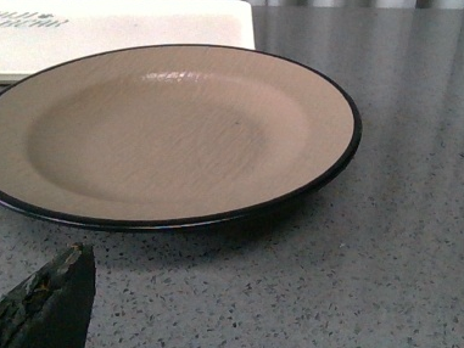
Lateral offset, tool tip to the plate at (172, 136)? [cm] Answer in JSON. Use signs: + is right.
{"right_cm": -5.4}
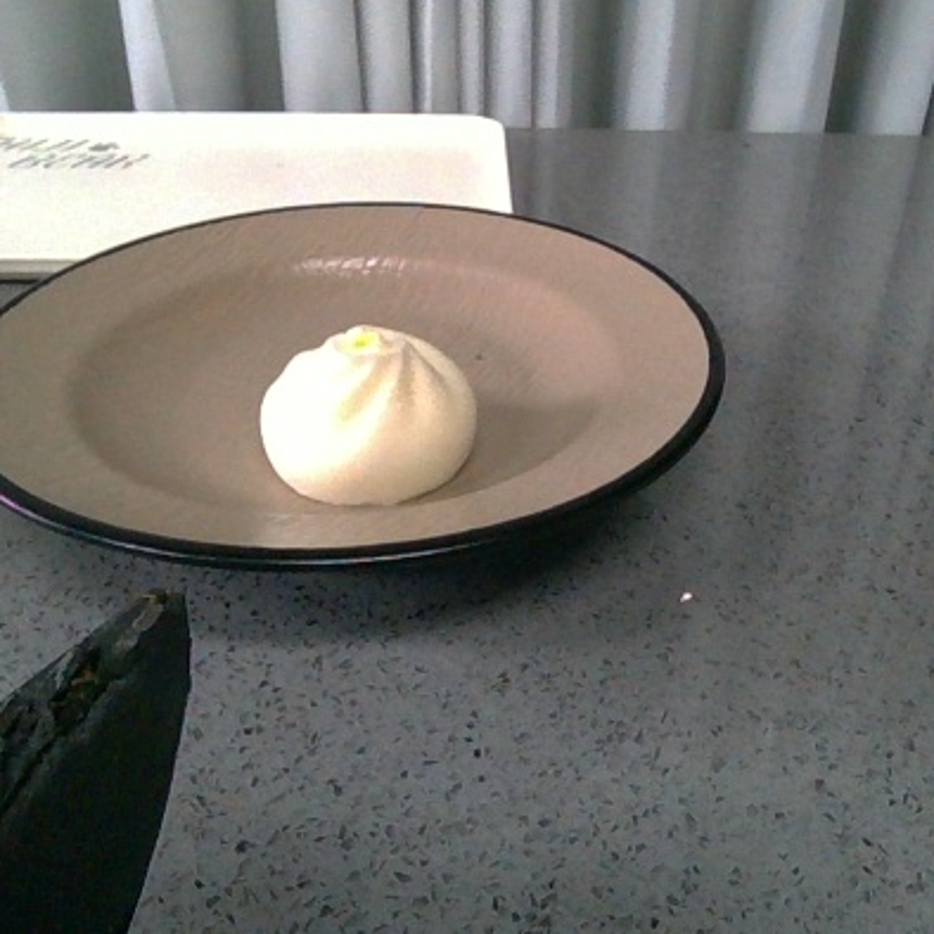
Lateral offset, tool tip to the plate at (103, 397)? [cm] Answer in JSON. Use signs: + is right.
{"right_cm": -12.3}
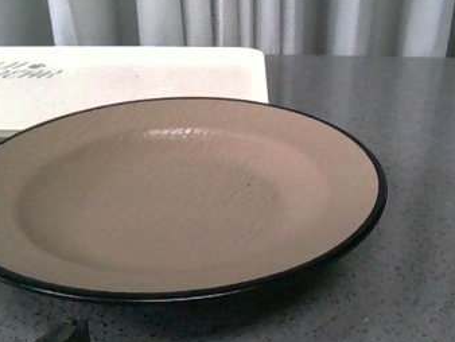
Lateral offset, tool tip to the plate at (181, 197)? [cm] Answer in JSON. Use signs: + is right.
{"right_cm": -5.1}
